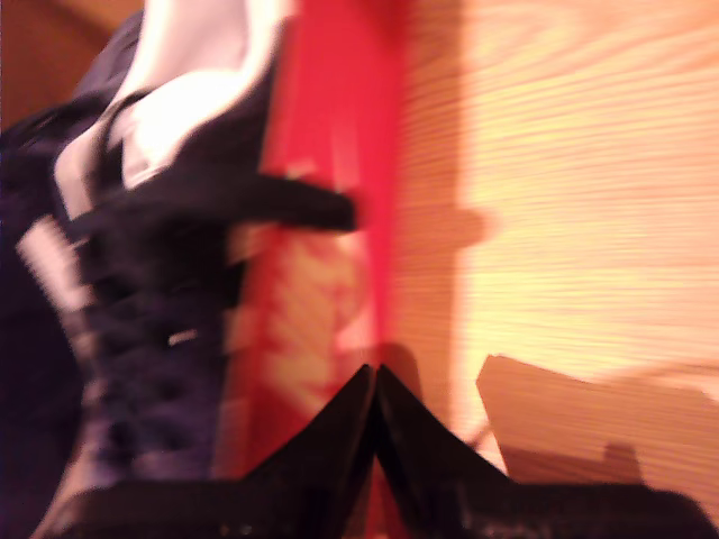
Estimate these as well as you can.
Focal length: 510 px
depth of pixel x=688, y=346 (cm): 15
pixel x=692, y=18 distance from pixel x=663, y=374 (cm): 13
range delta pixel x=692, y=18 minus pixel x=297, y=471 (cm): 10
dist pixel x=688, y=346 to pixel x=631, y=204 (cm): 5
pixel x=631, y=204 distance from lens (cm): 17
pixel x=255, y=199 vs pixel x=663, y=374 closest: pixel x=255, y=199
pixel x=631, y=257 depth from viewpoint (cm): 17
